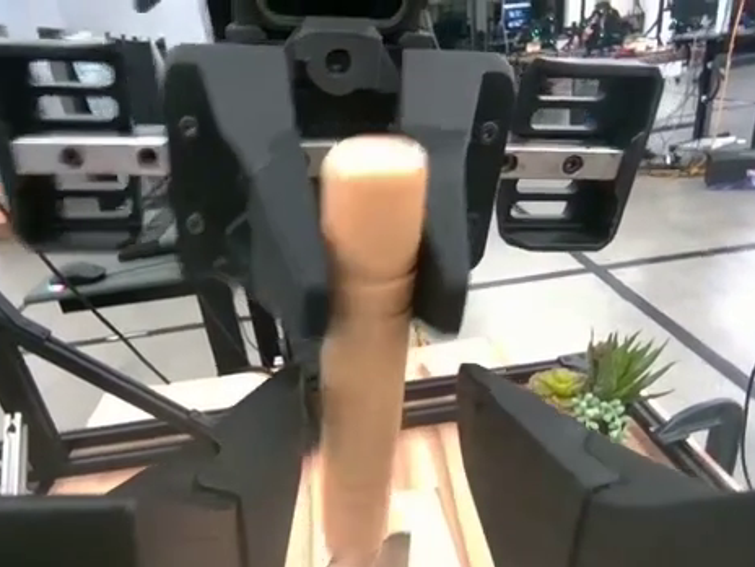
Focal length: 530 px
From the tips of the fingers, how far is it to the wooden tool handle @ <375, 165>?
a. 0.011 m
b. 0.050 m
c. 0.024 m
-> b.
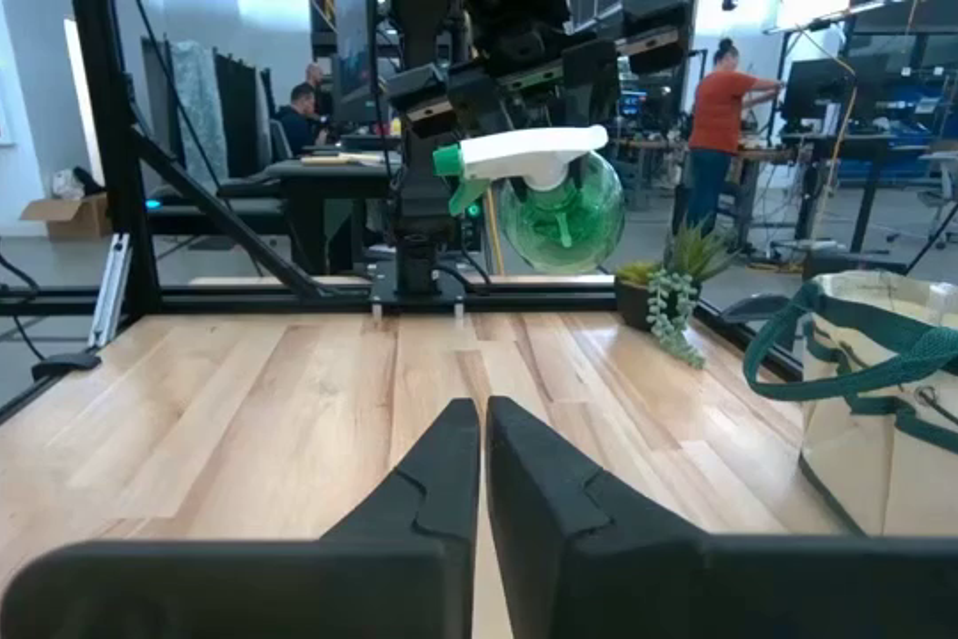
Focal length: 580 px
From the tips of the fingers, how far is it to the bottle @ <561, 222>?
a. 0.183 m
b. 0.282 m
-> b.
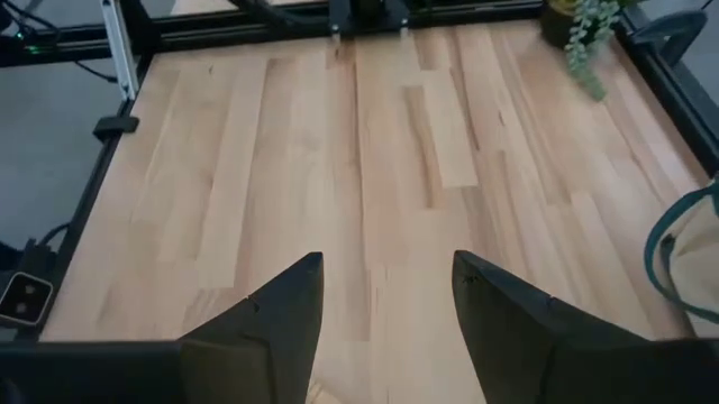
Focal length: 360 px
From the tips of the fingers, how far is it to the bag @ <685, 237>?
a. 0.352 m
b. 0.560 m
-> a.
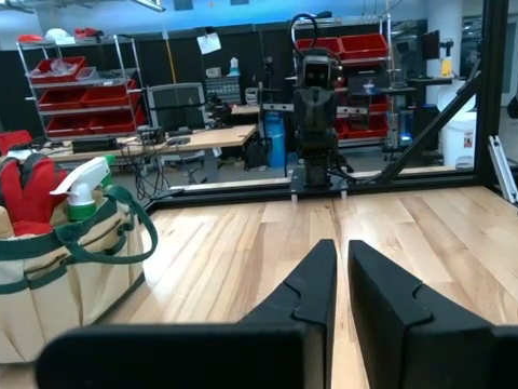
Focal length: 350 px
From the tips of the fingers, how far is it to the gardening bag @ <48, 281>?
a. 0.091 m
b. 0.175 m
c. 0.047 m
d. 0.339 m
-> d.
